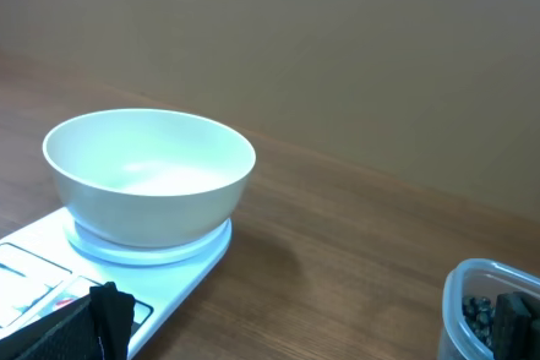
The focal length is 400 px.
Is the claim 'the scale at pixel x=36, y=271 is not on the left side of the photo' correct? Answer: No.
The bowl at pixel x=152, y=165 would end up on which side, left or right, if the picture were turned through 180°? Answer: Right.
